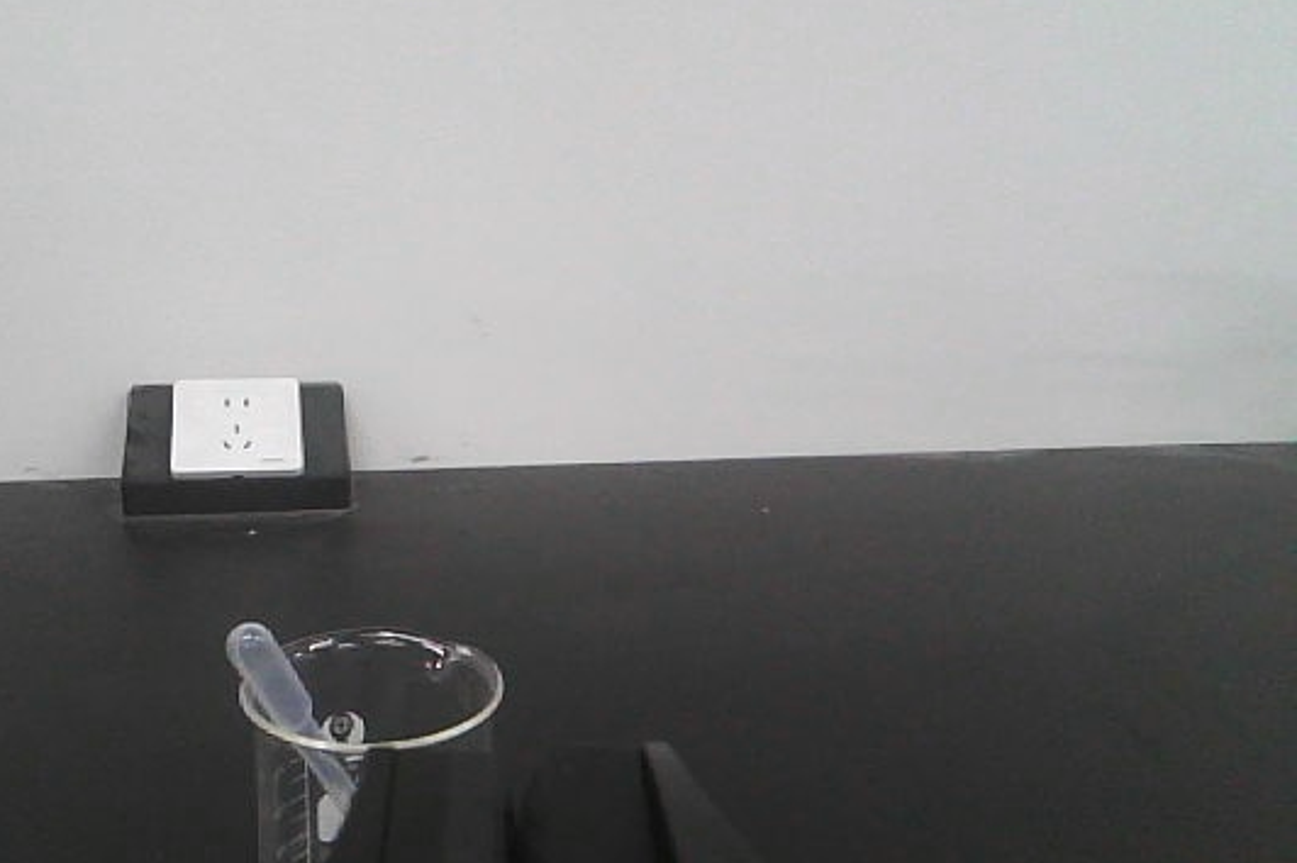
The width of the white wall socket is 3.4 inches.
